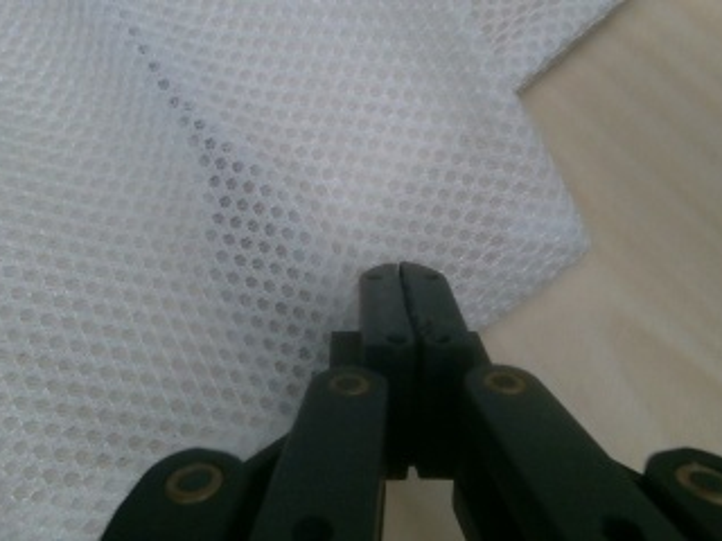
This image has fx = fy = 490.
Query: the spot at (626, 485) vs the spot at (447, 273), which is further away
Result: the spot at (447, 273)
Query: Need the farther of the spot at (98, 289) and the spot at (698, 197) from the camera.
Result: the spot at (698, 197)
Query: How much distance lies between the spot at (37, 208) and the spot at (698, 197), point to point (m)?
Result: 0.166 m
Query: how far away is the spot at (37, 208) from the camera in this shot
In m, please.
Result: 0.118 m
